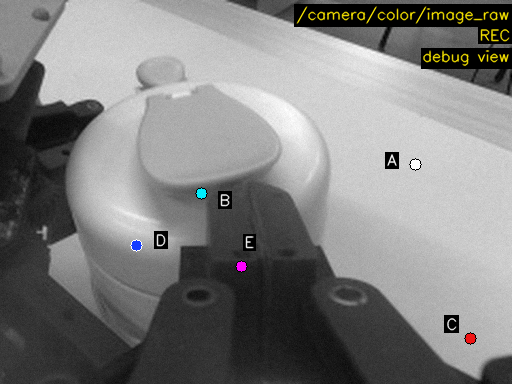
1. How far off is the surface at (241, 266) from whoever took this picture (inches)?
3 in
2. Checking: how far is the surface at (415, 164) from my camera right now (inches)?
12 in
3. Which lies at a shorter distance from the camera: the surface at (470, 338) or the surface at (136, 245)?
the surface at (136, 245)
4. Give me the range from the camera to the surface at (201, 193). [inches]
4 in
